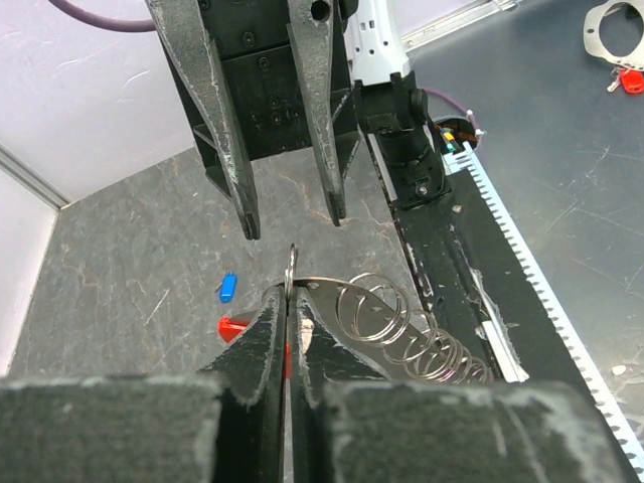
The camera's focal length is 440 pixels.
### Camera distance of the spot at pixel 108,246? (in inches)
~32.0 in

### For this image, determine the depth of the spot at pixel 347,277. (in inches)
~22.8 in

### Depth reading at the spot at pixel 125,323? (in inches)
~26.7 in

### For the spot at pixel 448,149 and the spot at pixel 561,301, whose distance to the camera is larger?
The spot at pixel 448,149

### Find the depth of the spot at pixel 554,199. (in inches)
~21.0 in

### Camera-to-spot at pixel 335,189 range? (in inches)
~6.1 in

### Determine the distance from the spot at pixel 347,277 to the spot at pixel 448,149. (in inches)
~9.5 in

